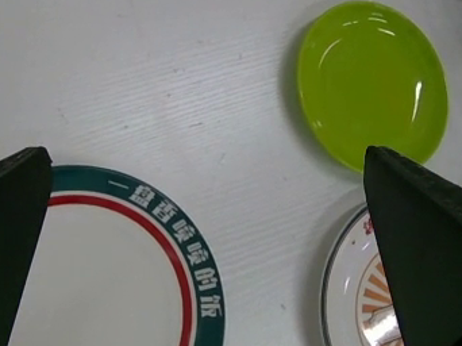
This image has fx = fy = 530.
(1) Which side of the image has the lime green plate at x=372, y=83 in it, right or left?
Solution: Right.
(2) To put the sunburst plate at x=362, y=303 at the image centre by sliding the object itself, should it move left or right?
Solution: Left.
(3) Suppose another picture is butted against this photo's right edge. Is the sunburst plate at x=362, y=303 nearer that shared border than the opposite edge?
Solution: Yes.
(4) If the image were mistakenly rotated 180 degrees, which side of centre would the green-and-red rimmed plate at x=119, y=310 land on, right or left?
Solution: Right.
